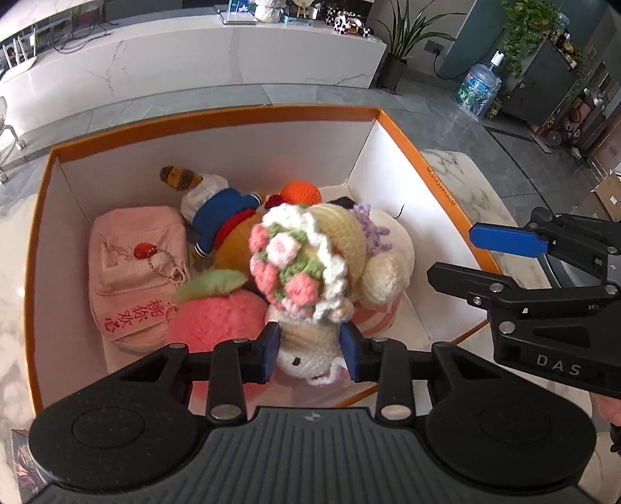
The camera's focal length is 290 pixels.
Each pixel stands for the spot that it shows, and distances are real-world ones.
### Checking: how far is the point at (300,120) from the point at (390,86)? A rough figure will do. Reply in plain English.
Roughly 158 centimetres.

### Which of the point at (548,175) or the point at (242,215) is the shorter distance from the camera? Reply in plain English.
Should be the point at (242,215).

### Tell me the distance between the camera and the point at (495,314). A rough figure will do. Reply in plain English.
Somewhere near 11 centimetres.

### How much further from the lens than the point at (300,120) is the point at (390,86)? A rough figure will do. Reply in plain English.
Roughly 121 centimetres farther from the camera.

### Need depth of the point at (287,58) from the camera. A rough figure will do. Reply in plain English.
The depth is 109 centimetres.

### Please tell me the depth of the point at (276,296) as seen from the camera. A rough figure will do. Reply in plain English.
I'd estimate 14 centimetres.

